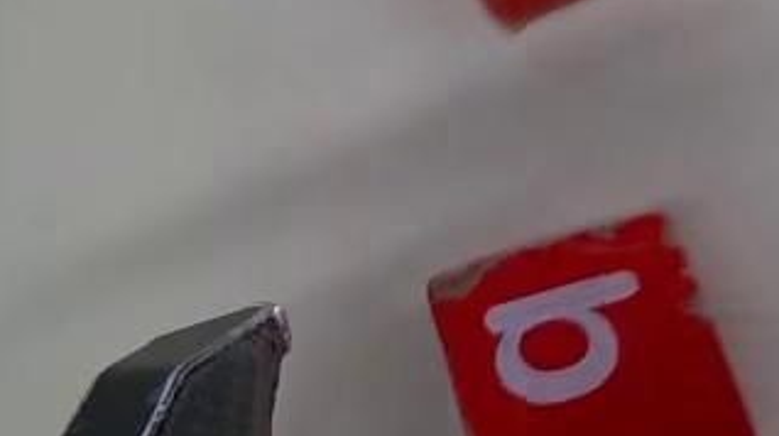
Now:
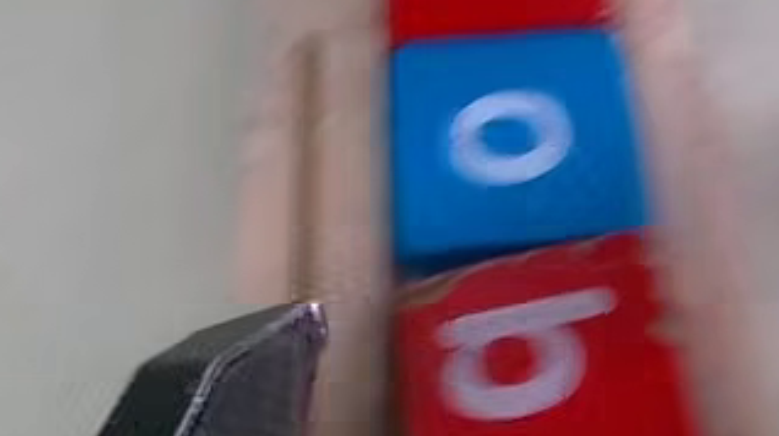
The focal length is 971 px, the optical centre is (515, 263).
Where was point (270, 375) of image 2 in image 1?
on the gripper
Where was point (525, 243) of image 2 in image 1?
moved
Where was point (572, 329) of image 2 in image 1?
moved
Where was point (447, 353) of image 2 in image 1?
moved
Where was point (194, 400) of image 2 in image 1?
on the gripper
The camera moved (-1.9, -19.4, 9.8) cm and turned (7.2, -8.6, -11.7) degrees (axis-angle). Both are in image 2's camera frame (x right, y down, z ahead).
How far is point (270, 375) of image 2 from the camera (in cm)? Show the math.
In image 1: it moves with the camera, so can't triangulate
Depth ≈ 8.3 cm
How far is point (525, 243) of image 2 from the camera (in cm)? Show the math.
In image 1: it moved, so can't triangulate
Depth ≈ 11.8 cm
